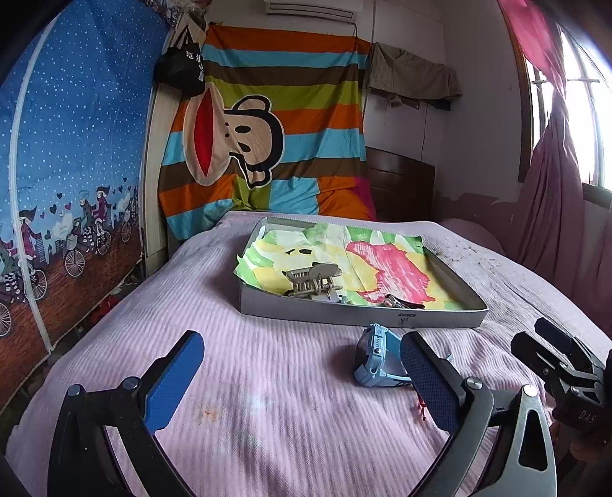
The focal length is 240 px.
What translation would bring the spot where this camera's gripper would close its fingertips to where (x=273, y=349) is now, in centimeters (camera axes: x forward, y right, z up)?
(6.5, -2.5, -3.7)

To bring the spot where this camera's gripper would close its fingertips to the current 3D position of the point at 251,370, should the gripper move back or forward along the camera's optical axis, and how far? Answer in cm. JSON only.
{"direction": "forward", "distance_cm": 3.5}

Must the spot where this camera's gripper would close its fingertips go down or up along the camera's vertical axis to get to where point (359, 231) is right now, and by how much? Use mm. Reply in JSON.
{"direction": "up", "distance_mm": 104}

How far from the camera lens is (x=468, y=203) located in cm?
125.9

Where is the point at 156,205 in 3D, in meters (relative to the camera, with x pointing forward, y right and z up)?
(1.134, -0.840, 0.352)

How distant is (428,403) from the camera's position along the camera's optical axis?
0.234 ft

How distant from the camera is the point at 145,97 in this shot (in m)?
0.69

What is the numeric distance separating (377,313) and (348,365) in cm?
6.5

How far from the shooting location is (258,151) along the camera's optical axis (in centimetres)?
133.0

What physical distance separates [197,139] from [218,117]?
200mm

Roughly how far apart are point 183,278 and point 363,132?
5.691 ft

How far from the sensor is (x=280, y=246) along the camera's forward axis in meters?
0.40

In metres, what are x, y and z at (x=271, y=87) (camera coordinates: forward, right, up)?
(1.256, -0.215, 1.225)

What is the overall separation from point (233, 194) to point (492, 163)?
5.215 feet

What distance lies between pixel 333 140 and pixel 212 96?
2.751ft

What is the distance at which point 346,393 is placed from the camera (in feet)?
0.55

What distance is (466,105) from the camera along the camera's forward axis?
3.702ft

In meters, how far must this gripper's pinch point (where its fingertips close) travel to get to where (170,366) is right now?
0.08

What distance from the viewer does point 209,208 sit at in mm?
1158

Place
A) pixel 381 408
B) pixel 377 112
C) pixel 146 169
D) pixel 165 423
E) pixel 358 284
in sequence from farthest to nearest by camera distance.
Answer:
pixel 377 112
pixel 146 169
pixel 358 284
pixel 381 408
pixel 165 423

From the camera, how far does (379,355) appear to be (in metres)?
0.18

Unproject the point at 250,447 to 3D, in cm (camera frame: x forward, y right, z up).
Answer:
(10.8, -3.1, -10.9)

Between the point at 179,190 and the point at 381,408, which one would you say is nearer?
the point at 381,408

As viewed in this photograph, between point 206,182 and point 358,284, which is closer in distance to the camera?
point 358,284

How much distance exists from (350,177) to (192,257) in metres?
1.31

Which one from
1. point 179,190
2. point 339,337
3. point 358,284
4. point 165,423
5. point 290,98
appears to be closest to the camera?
point 165,423

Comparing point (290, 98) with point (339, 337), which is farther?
point (290, 98)
